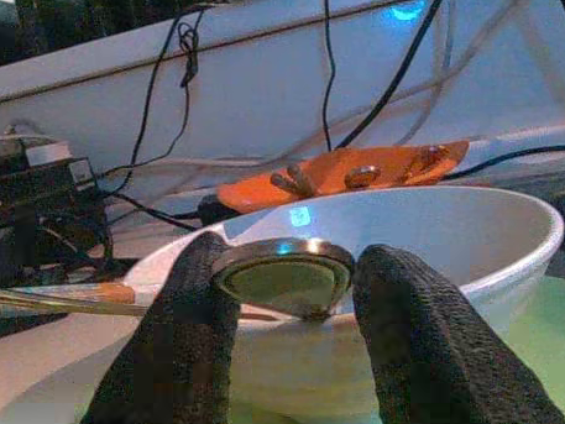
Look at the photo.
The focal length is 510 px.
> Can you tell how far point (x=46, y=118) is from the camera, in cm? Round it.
About 66 centimeters.
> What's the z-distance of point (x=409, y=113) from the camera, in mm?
Somewhere near 583 millimeters.
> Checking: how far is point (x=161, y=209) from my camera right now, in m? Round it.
It's about 0.63 meters away.
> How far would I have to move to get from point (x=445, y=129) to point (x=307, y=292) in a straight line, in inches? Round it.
I'd say 21 inches.
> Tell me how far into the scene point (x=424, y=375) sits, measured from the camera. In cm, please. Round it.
I'd say 7 centimeters.
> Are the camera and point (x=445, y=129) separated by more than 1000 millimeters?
No.
